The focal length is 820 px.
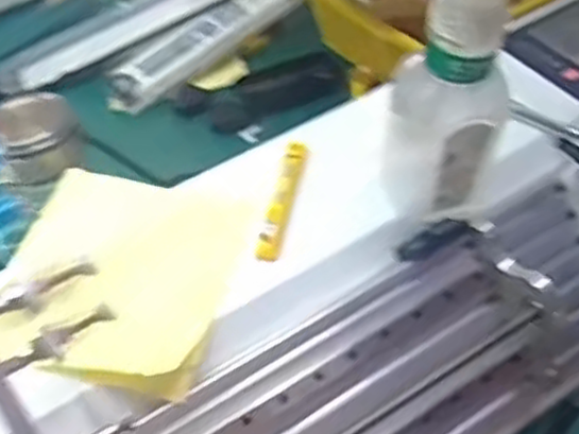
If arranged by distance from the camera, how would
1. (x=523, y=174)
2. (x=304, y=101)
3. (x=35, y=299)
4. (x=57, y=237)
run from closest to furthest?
(x=35, y=299), (x=57, y=237), (x=523, y=174), (x=304, y=101)

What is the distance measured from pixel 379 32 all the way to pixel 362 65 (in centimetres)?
7.9

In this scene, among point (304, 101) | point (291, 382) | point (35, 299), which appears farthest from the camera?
point (304, 101)

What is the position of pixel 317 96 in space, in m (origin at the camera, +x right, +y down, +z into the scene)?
(0.027, -0.120, 0.815)

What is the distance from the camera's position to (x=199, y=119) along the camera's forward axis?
2.740 feet

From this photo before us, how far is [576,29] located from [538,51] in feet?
0.138

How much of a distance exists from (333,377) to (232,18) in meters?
0.502

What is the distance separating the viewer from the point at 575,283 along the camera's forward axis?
580mm

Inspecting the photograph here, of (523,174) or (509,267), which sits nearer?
(509,267)

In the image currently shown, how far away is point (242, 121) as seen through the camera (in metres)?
0.819

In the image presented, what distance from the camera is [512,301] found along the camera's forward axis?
521 mm

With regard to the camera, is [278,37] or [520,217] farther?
[278,37]

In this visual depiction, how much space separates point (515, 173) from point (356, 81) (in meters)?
0.279

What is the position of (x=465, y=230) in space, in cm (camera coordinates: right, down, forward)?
(11.2, 0.9, 52.3)

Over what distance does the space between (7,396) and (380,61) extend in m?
0.561

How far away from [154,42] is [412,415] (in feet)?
1.763

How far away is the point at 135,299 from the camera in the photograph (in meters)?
0.532

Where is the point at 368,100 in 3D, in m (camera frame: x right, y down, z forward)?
(0.052, -0.078, 0.548)

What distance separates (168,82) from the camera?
84.5 centimetres

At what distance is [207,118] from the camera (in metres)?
0.834

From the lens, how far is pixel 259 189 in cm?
56.9

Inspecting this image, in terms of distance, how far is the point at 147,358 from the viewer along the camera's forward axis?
0.518 metres

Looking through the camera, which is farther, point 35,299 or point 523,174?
point 523,174
